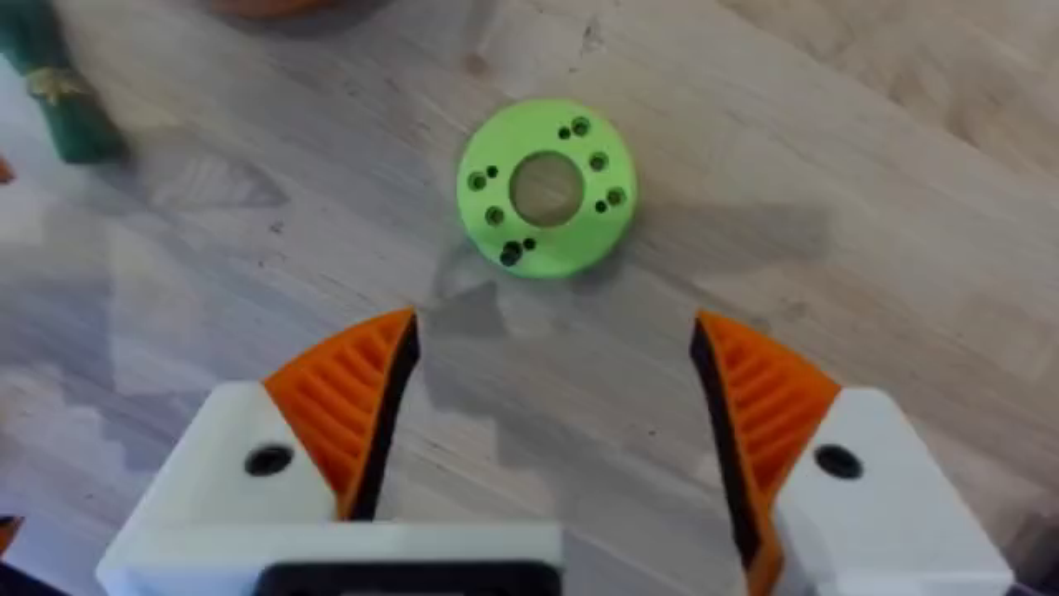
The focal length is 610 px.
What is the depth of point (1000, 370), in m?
0.32
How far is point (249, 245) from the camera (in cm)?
32.0
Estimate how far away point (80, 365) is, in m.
0.33
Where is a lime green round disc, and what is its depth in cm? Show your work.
Location: (541, 126)
Endpoints: (457, 188), (636, 188)
Apparent size = 636 - 457 = 179 px
Physical size ≈ 8.7 cm
Distance from the camera = focal length * physical size / apparent size = 610 * 8.7 / 179 = 29.6 cm
